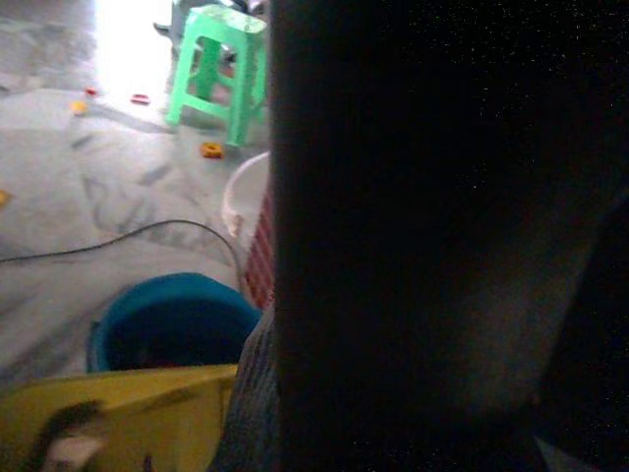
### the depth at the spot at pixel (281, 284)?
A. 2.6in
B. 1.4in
A

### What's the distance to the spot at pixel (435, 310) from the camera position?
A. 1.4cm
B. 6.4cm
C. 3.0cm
B

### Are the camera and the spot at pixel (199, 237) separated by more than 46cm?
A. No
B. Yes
B

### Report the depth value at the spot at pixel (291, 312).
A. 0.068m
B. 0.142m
A

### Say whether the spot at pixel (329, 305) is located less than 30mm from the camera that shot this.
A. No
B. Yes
A

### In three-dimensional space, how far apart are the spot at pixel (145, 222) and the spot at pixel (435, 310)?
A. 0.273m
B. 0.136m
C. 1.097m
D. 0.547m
C

